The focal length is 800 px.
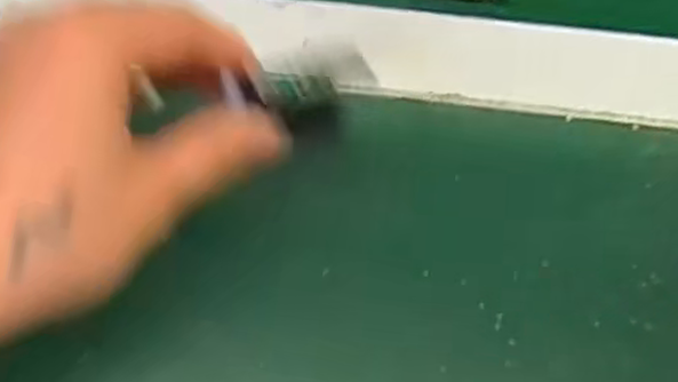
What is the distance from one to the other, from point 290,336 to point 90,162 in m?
0.139

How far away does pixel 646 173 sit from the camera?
0.388m

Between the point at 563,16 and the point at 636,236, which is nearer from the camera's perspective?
the point at 636,236

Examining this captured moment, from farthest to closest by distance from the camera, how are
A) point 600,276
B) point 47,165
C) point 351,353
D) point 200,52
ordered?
point 600,276 > point 351,353 > point 200,52 > point 47,165

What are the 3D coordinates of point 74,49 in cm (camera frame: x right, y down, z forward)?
(-7.4, -4.0, 21.7)

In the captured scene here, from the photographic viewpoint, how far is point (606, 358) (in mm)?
346

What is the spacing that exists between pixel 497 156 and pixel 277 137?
13.8 centimetres

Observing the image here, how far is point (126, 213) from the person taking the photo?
0.740 ft

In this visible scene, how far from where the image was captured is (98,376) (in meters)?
0.300

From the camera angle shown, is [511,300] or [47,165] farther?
[511,300]

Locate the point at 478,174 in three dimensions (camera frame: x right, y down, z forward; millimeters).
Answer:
(59, -8, 371)

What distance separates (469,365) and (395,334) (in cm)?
3.0

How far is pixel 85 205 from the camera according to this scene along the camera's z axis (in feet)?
0.700

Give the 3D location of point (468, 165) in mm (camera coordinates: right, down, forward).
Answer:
(55, -12, 372)

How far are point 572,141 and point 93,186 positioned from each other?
243 mm

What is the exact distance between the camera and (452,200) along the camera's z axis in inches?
14.28

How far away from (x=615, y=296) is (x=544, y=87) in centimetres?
11.1

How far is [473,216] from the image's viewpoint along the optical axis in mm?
362

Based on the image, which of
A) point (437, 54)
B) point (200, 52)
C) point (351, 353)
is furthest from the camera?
point (437, 54)

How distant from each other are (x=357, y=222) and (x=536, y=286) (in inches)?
3.02

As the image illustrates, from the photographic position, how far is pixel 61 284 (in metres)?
0.212

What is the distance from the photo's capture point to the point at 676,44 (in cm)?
41.5

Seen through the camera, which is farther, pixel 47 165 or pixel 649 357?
pixel 649 357
